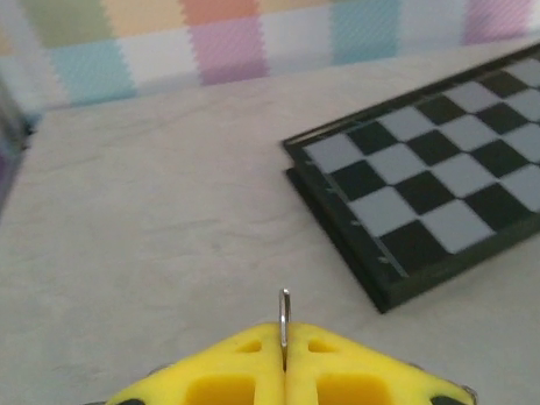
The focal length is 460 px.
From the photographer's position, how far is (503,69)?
0.472 m

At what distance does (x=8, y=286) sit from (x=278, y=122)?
31.4 centimetres

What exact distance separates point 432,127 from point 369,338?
8.14 inches

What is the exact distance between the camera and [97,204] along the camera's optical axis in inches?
18.64

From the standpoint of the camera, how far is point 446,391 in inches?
2.59

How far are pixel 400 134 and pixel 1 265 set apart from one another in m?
0.395

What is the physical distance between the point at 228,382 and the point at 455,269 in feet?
1.048

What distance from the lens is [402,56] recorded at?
58.2 cm

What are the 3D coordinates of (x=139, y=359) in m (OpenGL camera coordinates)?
(-0.100, -0.119, -0.358)

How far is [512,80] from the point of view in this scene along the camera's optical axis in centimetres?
45.8

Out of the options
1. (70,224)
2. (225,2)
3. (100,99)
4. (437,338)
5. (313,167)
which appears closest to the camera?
(437,338)

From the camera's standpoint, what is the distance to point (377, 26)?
1.850 ft

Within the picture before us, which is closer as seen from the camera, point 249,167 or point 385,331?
point 385,331

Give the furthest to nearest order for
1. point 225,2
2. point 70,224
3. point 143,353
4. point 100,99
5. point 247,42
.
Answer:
point 100,99
point 247,42
point 225,2
point 70,224
point 143,353

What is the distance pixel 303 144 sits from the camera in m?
0.432

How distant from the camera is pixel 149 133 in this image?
539 mm

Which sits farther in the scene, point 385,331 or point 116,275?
point 116,275

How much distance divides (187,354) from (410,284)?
17.5 centimetres

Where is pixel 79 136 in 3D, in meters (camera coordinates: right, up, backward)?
(-0.229, 0.080, -0.551)

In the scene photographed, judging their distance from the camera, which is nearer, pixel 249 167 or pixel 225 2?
pixel 249 167

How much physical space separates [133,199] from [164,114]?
0.137 m

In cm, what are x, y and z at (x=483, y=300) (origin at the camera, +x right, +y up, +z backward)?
(16.5, -7.6, -35.2)

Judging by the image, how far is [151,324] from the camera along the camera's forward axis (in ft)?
1.234
